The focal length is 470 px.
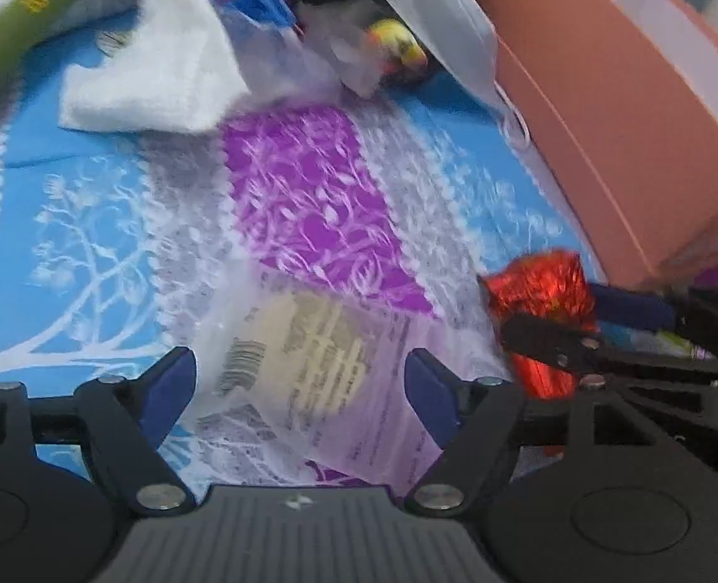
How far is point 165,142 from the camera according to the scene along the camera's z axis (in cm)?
21.7

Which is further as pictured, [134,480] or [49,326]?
[49,326]

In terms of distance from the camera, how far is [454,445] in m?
0.079

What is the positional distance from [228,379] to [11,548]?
13.8 cm

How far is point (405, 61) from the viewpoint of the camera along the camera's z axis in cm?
24.8

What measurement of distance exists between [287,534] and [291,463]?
0.396ft

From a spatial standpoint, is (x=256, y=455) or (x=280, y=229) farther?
(x=280, y=229)

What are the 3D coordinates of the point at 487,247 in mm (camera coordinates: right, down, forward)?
(69, -23, 245)

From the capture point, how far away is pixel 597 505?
2.28 inches

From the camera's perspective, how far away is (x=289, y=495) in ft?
0.206

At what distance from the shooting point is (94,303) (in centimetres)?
17.2

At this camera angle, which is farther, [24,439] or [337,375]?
[337,375]

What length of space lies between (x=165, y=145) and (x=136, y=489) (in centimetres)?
20.0

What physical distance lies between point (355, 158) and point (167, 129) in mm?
104

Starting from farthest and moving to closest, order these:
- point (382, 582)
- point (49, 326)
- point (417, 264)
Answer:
point (417, 264)
point (49, 326)
point (382, 582)

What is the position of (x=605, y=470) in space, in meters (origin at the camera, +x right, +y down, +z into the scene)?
(0.041, 0.030, 0.066)

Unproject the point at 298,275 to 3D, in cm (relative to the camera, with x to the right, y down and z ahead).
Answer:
(-2.7, -0.7, 20.9)

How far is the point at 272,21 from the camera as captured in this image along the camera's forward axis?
205 mm

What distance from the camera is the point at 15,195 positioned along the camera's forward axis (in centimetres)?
17.8

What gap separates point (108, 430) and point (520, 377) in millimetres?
183

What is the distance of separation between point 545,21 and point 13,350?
0.367 meters

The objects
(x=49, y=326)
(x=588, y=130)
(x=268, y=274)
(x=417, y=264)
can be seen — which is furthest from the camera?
(x=588, y=130)

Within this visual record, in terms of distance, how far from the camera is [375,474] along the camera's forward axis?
0.577ft
